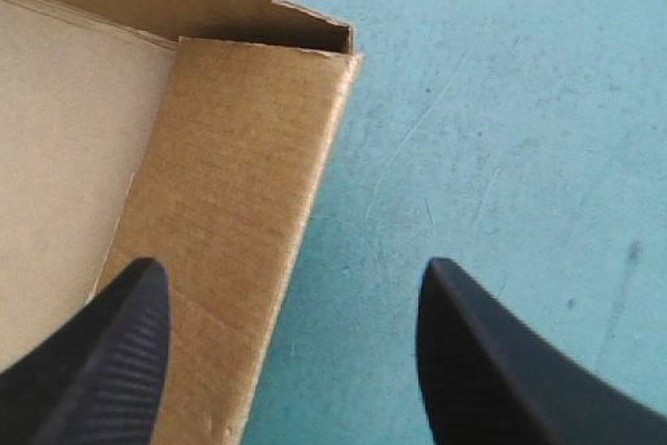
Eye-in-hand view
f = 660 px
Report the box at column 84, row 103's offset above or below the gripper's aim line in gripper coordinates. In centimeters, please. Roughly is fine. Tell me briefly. Shift 2 centimeters down.
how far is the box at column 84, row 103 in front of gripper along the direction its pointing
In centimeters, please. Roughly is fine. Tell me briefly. Estimated 19 centimeters.
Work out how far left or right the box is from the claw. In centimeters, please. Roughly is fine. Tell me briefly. 9 centimeters to the left, roughly.
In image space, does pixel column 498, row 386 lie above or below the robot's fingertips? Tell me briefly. Pixel column 498, row 386 appears below the robot's fingertips in the image.
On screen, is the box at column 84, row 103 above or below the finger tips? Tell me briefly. In the image, the box at column 84, row 103 is above the finger tips.
